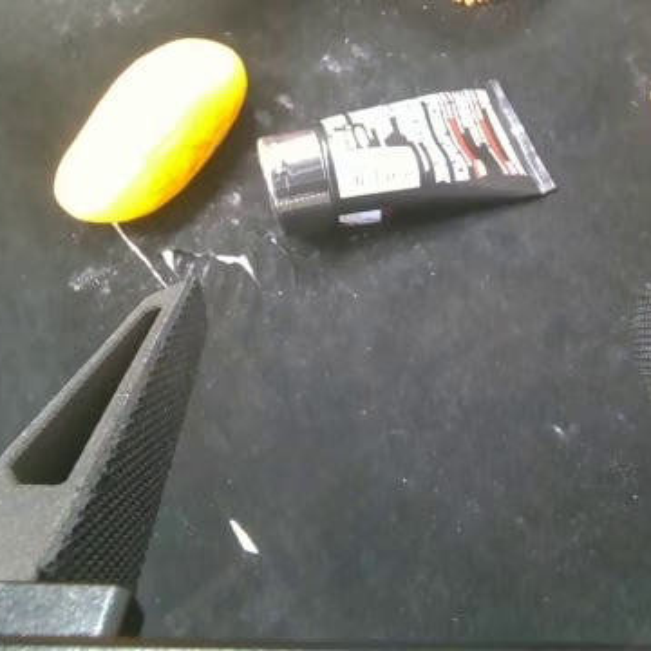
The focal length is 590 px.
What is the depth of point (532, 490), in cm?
22.8
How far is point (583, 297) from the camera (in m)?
0.253
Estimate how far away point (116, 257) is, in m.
0.319
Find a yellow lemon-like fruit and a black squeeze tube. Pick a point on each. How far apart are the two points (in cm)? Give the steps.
Yellow lemon-like fruit: at (154, 129), depth ≈ 29.4 cm
Black squeeze tube: at (433, 150), depth ≈ 26.9 cm
Offset in the image plane ≈ 13.9 cm
Depth offset = 29.4 - 26.9 = 2.5 cm
Straight-line distance = √(offset in the image plane² + depth offset²) = √(13.9² + 2.5²) = 14.1 cm
